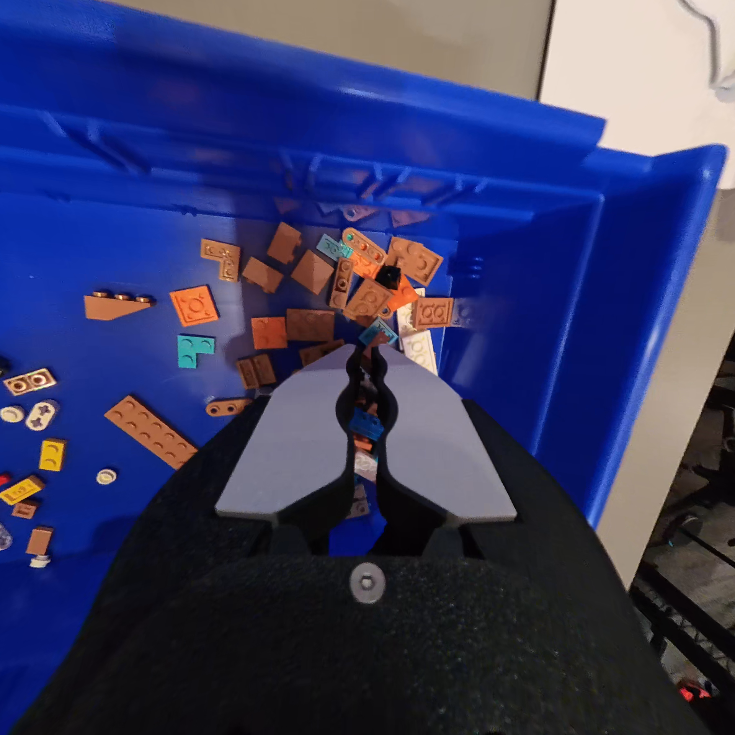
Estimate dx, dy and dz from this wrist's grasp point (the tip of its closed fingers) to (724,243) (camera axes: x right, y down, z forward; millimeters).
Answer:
(240, -75, 63)

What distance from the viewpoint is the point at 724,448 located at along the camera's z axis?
1462 millimetres

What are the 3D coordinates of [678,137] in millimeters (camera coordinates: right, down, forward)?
(174, -129, 173)

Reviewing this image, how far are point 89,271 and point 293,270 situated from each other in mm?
86

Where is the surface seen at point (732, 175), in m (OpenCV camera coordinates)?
(0.223, -0.117, 0.188)

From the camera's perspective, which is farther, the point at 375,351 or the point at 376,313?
the point at 376,313

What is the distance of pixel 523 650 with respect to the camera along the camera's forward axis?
43 millimetres

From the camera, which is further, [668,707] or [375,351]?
[375,351]

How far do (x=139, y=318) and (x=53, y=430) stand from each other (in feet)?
0.233

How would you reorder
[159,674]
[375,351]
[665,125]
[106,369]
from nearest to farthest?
[159,674]
[375,351]
[106,369]
[665,125]

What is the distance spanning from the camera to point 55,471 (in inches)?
6.01

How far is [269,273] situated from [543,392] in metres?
0.127

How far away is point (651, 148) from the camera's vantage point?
0.171 metres

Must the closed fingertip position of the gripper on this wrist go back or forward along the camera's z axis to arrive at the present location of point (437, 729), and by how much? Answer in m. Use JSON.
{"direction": "back", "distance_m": 0.108}

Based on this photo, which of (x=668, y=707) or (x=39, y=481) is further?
(x=39, y=481)

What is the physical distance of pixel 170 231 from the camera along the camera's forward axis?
0.136 m

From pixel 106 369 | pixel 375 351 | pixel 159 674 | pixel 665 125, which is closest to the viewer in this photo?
pixel 159 674

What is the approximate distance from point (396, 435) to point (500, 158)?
0.073 metres

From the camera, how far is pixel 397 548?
182mm

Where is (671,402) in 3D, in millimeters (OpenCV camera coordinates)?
(241, 27, 244)

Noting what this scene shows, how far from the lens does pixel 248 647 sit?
0.043 m

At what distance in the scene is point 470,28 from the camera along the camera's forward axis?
14.0 cm

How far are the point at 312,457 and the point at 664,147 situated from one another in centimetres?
25.1

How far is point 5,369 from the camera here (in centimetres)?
13.5

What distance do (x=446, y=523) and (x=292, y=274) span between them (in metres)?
0.127

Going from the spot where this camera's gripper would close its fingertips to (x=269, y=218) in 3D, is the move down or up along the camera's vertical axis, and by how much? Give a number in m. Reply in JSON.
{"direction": "up", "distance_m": 0.058}

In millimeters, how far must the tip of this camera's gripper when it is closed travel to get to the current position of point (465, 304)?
59
